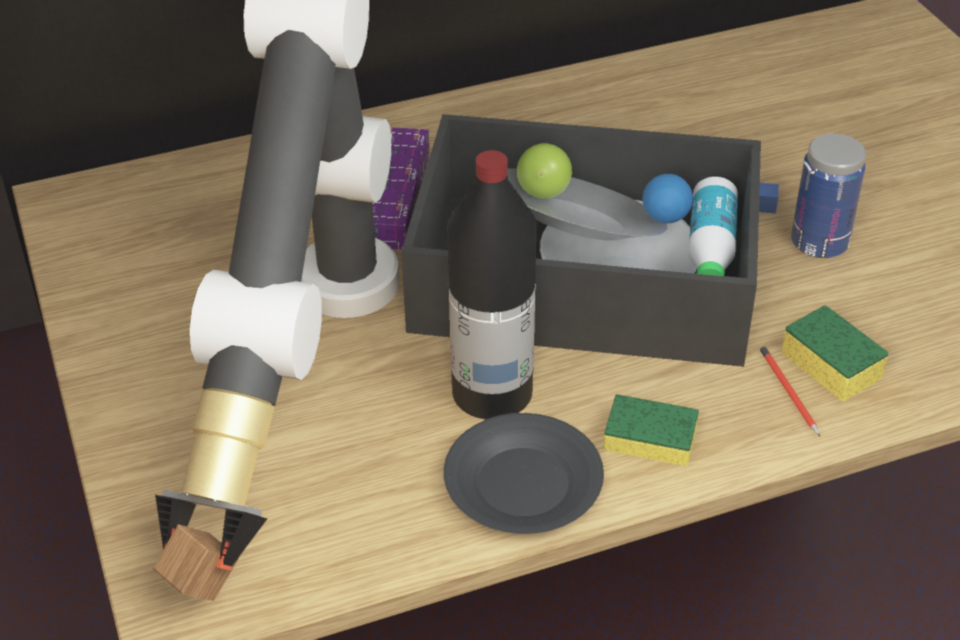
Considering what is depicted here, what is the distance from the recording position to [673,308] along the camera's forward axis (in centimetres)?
161.1

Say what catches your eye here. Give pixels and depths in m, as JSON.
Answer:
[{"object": "box", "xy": [401, 185], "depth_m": 1.836}, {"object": "pen", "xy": [789, 390], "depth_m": 1.616}]

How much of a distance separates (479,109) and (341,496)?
695mm

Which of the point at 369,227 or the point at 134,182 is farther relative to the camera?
the point at 134,182

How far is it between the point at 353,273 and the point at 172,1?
455 millimetres

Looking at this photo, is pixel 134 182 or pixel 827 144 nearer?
pixel 827 144

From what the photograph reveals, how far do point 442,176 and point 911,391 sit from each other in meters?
0.59

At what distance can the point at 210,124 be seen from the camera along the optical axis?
2010 millimetres

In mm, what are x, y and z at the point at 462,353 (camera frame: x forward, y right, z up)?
(1548, -18, -35)

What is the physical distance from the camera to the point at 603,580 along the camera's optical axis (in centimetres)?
261.1

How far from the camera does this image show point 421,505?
1511mm

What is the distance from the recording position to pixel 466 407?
1599mm

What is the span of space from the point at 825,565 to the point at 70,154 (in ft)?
4.84

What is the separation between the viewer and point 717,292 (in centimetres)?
158.7

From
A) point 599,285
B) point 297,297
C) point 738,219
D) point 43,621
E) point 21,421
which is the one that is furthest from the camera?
point 21,421

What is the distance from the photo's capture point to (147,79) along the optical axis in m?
1.93

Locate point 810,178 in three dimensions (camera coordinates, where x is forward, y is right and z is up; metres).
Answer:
(1.720, 0.379, 0.162)

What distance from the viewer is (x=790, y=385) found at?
1622 millimetres
